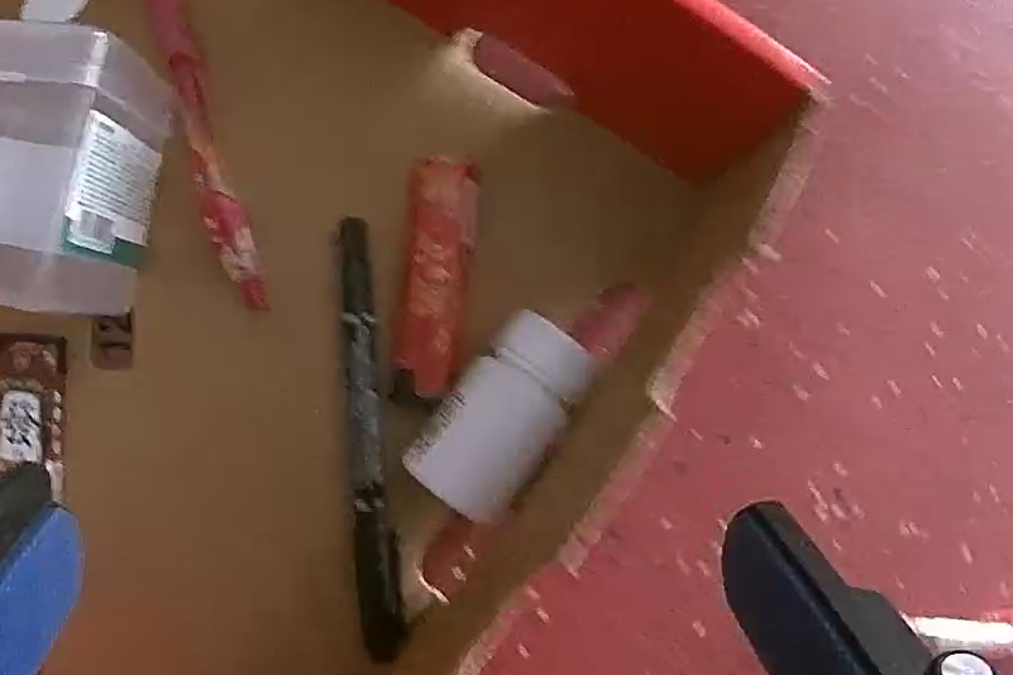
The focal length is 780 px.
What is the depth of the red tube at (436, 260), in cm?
23.1
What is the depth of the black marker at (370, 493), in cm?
24.1
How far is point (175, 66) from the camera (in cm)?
25.0
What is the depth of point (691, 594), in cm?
22.3
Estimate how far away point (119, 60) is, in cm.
19.6
